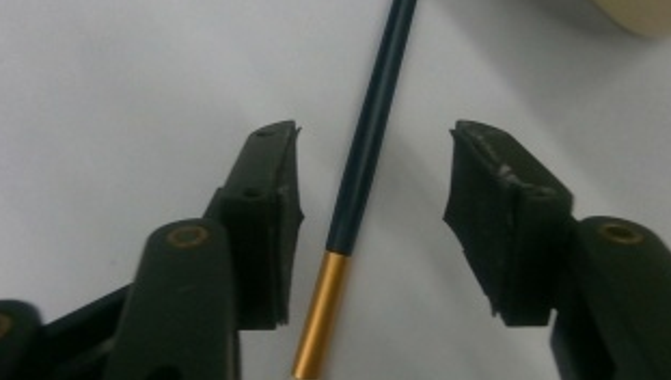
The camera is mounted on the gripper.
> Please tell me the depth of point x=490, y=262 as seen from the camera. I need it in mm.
84 mm.
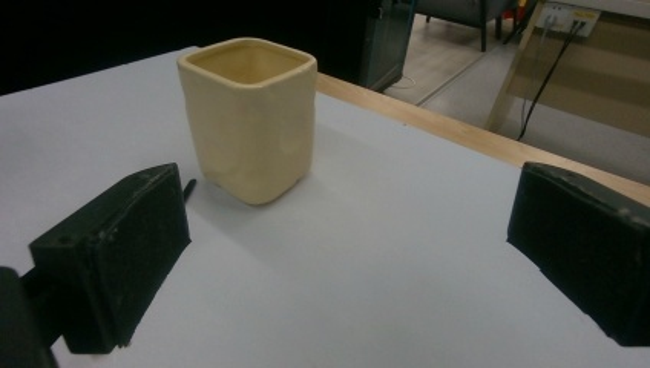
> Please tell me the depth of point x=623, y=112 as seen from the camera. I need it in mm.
1213 mm.
